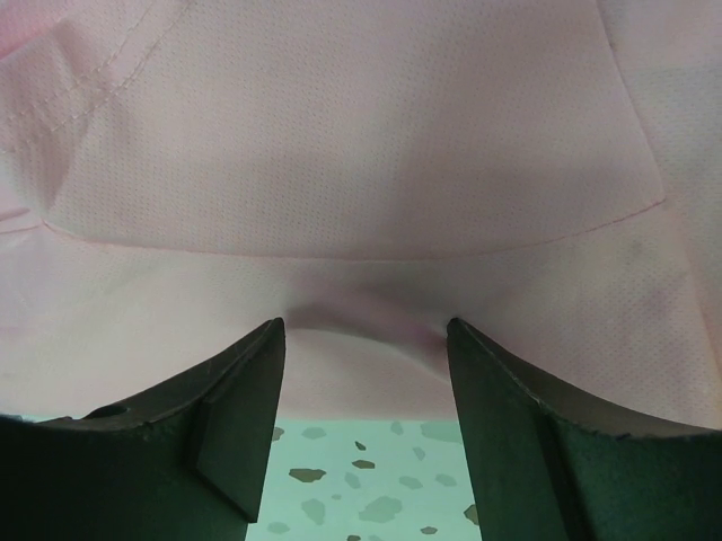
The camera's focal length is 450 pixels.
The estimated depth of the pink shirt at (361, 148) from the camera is 0.13 metres.
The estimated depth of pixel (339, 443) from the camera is 0.19 metres.
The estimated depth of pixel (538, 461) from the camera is 0.07 metres.
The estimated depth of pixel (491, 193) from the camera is 0.13 metres.
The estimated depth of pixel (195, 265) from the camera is 0.16 metres.
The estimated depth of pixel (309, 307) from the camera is 0.16 metres.
